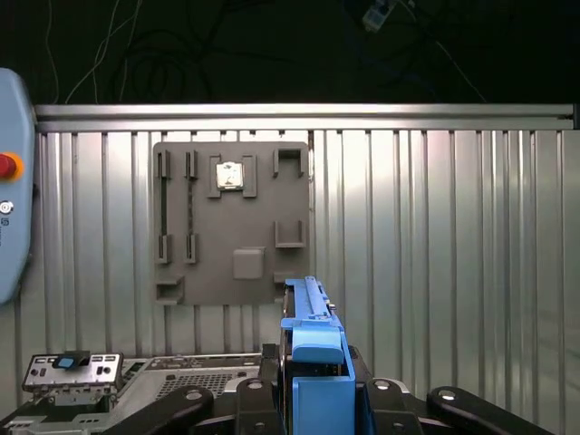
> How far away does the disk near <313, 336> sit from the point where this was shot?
Its depth is about 0.127 meters.
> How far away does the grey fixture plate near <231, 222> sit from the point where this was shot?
Its depth is about 0.479 meters.
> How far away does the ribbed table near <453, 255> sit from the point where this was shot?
Its depth is about 0.506 meters.
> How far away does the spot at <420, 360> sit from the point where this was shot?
Its depth is about 0.504 meters.
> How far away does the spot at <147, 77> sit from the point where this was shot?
Its depth is about 1.305 meters.
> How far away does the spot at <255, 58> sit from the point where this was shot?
Its depth is about 1.320 meters.
